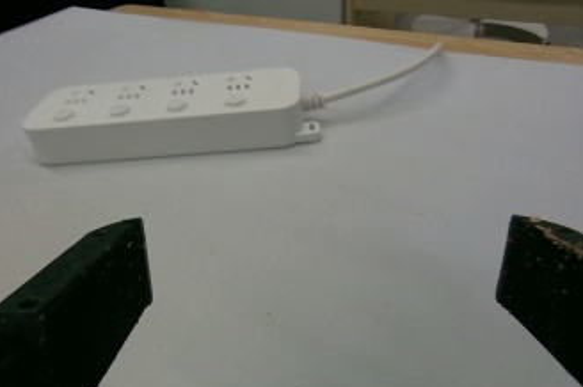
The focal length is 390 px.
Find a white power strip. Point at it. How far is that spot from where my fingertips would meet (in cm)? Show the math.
Where the fingertips would meet: pixel (317, 235), depth ≈ 11.2 cm
White power strip: pixel (210, 112), depth ≈ 26.3 cm
Ahead = object depth - fingertip depth = 26.3 - 11.2 = 15.1 cm
Right of the fingertips ≈ -6.1 cm
Down from the fingertips ≈ -7.5 cm
Straight-line distance = sqrt(ahead^2 + right^2 + down^2) = sqrt(15.1^2 + (-6.1)^2 + (-7.5)^2) = 17.9 cm
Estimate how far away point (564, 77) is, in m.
0.33
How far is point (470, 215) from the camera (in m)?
0.21
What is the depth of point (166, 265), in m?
0.20
